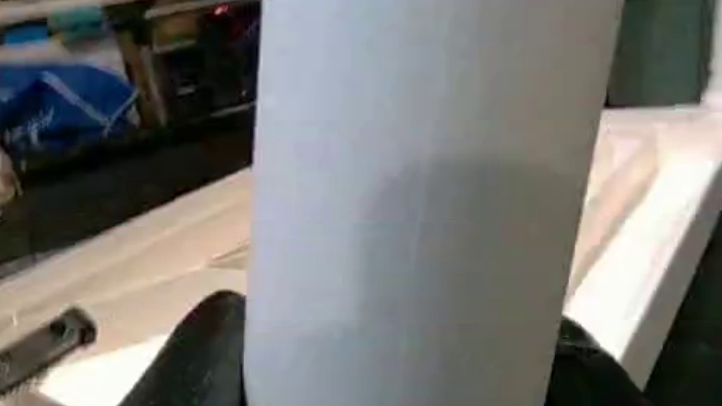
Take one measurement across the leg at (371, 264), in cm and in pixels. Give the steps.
Real span ≈ 3.6 cm
Edge pixels: (252, 258), (567, 274)
Span in pixels = sqrt((567 - 252)^2 + (274 - 258)^2) = 315 px
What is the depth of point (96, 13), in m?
1.357
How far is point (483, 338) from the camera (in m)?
0.065
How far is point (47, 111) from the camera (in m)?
1.186
